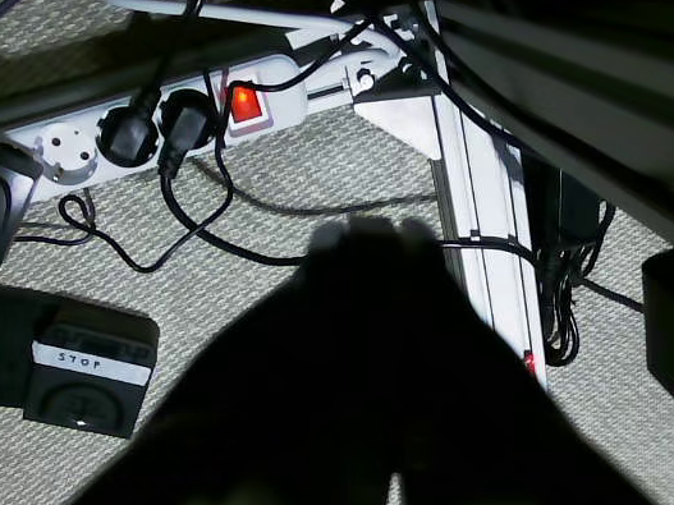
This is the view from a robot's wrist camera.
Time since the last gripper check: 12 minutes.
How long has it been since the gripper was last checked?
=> It has been 12 minutes since the last gripper check.
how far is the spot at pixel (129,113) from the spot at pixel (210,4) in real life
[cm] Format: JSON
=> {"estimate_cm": 9.2}
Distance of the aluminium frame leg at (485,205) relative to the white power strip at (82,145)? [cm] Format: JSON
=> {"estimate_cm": 27.6}
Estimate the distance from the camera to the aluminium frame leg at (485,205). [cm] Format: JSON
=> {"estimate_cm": 50.0}
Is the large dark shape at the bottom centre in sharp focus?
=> No, it's blurry.
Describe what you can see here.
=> A white power strip with black plugs and a lit red switch lies over a grey carpet, with black cables, a metal frame and a black box labelled STOP nearby, and a dark blurry shape in front.
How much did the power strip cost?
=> The photo can't tell me that.
